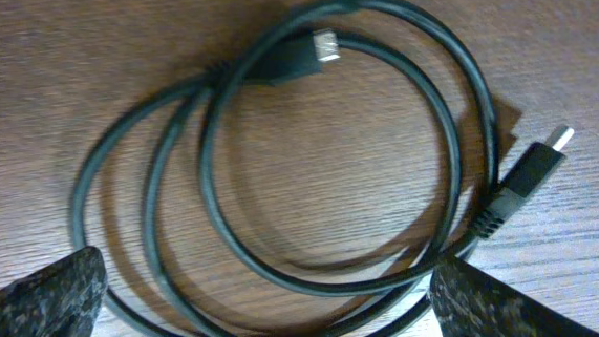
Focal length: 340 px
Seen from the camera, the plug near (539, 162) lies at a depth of 13.2 cm.
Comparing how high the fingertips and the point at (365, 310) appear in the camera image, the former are higher.
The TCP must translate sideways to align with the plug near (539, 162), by 10.4 cm right.
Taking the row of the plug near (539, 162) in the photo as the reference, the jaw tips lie below it.
